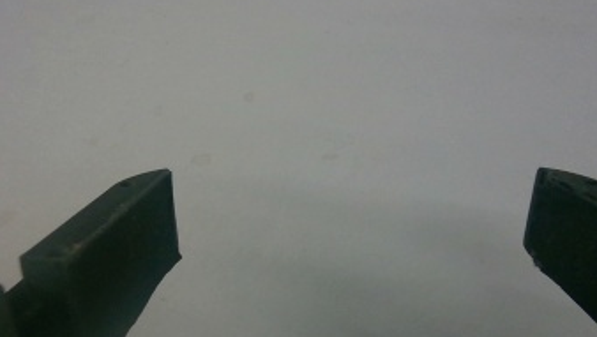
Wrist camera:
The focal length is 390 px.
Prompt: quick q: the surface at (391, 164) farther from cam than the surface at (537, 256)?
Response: yes

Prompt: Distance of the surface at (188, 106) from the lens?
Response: Around 20.2 centimetres.

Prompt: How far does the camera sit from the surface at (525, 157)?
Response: Roughly 15.2 centimetres.

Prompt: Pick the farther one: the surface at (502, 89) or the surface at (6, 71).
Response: Looks like the surface at (6, 71).

